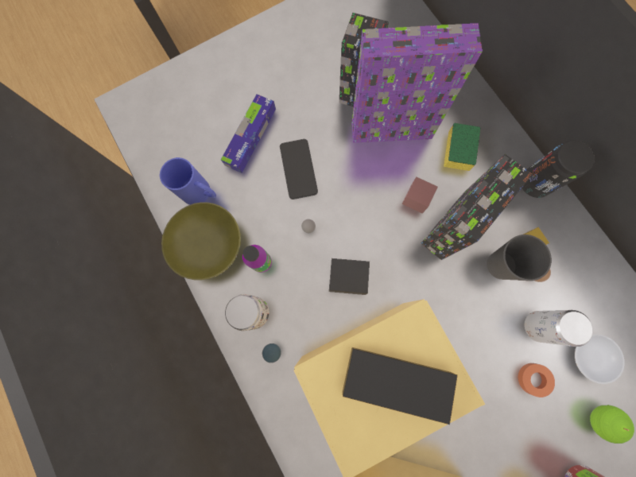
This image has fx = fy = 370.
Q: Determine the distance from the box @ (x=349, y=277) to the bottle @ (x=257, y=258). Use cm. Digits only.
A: 19.5
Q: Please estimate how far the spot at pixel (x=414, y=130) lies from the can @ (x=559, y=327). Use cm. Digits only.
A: 49.6
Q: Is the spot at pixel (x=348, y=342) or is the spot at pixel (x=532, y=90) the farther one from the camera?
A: spot at pixel (x=532, y=90)
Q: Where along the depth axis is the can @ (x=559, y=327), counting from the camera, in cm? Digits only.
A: 67.7
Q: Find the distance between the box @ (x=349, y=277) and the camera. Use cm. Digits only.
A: 77.6
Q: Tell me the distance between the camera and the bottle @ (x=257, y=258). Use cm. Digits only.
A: 73.5
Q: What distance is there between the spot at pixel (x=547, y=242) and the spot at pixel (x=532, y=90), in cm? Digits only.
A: 35.5
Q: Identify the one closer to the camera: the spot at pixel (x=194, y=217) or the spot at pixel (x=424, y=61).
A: spot at pixel (x=424, y=61)
